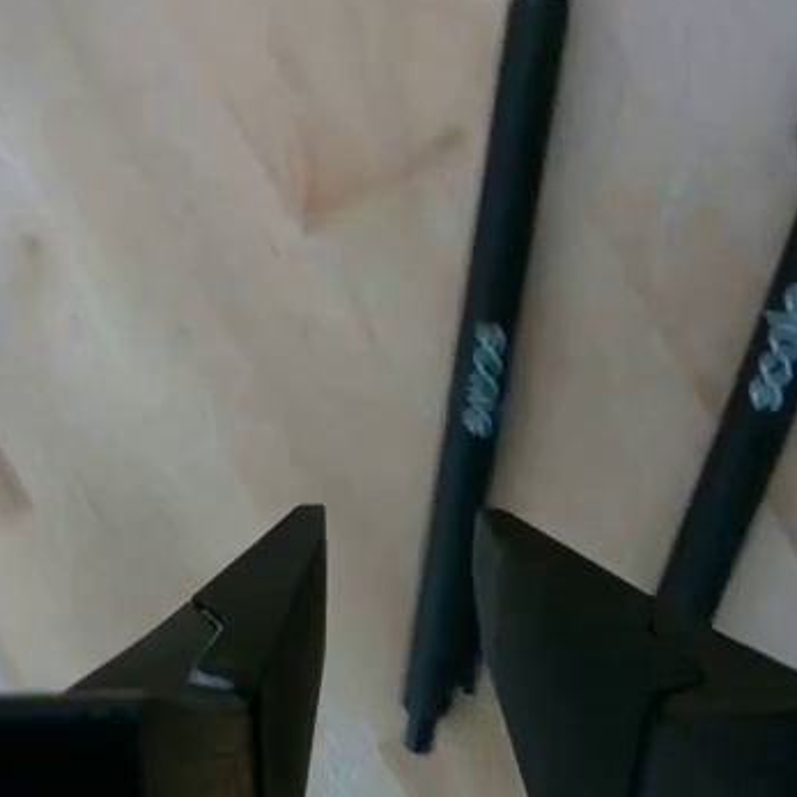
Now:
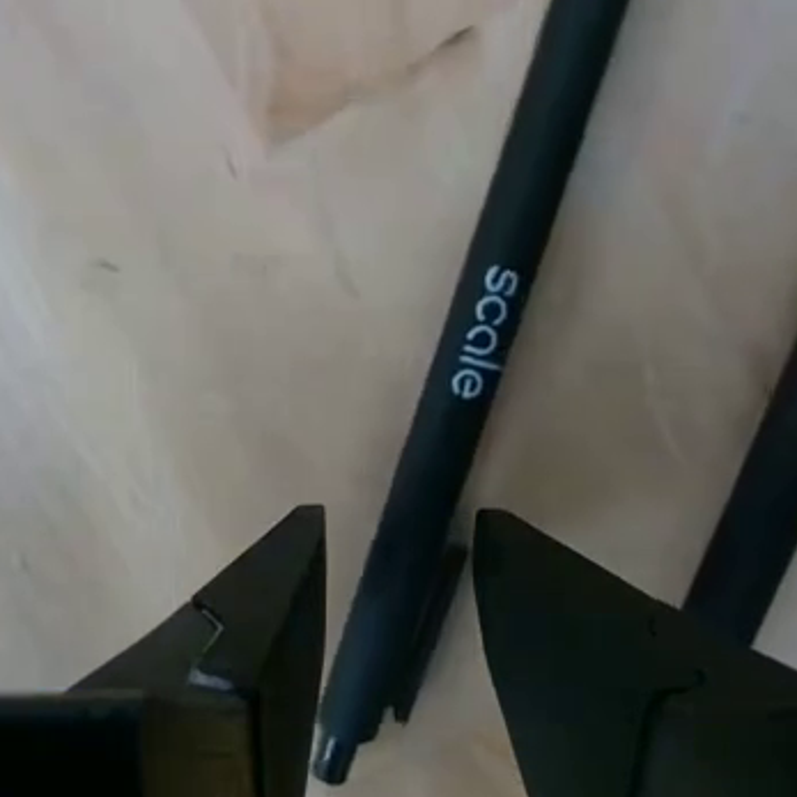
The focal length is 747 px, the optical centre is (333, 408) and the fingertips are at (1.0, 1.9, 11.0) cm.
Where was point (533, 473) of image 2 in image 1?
[536, 493]
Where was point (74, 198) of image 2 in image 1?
[156, 276]
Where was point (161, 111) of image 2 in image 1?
[220, 205]
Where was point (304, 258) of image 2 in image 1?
[336, 320]
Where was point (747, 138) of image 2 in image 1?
[688, 212]
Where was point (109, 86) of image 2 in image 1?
[179, 187]
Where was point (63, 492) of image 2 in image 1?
[158, 509]
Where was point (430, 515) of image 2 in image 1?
[459, 533]
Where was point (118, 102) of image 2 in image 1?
[186, 200]
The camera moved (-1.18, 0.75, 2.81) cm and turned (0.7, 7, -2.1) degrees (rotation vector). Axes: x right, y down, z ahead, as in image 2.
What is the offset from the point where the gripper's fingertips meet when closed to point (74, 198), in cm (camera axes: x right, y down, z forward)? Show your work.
Same point in image 1: (156, 276)
Lens distortion: small
Corrected for the turn = (156, 276) rotated by (-0.7, -7, 2.1) degrees = (62, 272)
Parallax in y = 272 - 198 = 74 px
Pixels from centre = 272 - 408 = -136 px
Depth = (focal length × move down - pixels from centre × move ahead) / parallax = (747 × 0.75 - (-136) × 2.81) / 74 = (560.25 - (-382.16)) / 74 = 942.41 / 74 = 12.7 cm
Right of the camera = (x - centre x) × depth / focal length = (74 - 333) × 12.7 / 747 = -4.4 cm
Down from the camera = (y - centre y) × depth / focal length = (198 - 408) × 12.7 / 747 = -3.6 cm
From the fingertips = (right, down, depth) - fingertips = (-4.4, -3.6, 12.7) - (1.0, 1.9, 11.0) = (-5.4, -5.5, 1.7) cm
Would closing now pinch that exact spot? no
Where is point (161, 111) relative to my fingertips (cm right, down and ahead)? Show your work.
Same point in image 1: (220, 205)
Lens distortion: small
Corrected for the turn = (220, 205) rotated by (-0.7, -7, 2.1) degrees = (133, 204)
Parallax in y = 204 - 111 = 93 px
Pixels from centre = 204 - 408 = -204 px
Depth = (focal length × move down - pixels from centre × move ahead) / parallax = (747 × 0.75 - (-204) × 2.81) / 93 = (560.25 - (-573.24)) / 93 = 1133.49 / 93 = 12.2 cm
Right of the camera = (x - centre x) × depth / focal length = (161 - 333) × 12.2 / 747 = -2.8 cm
Down from the camera = (y - centre y) × depth / focal length = (111 - 408) × 12.2 / 747 = -4.9 cm
From the fingertips = (right, down, depth) - fingertips = (-2.8, -4.9, 12.2) - (1.0, 1.9, 11.0) = (-3.8, -6.8, 1.2) cm
Would closing now pinch that exact spot? no
